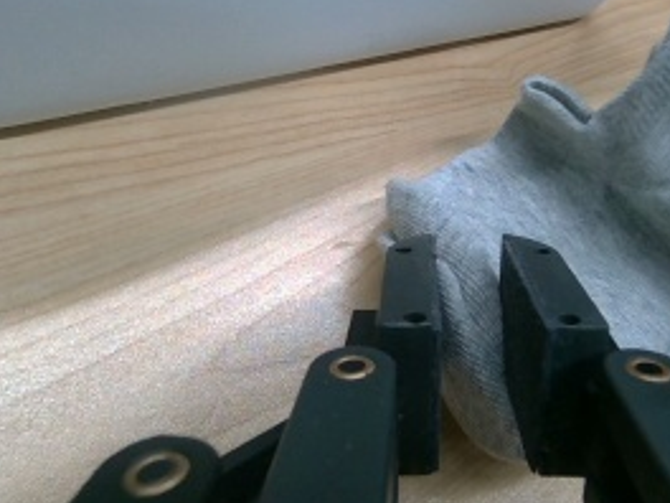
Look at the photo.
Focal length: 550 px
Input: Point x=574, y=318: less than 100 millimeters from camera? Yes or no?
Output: yes
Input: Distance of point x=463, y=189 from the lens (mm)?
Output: 142 millimeters
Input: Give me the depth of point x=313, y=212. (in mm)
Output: 139 millimeters
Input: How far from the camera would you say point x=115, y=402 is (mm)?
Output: 102 millimeters
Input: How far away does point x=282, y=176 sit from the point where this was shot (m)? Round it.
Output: 0.14 meters
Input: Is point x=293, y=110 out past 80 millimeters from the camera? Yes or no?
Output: yes
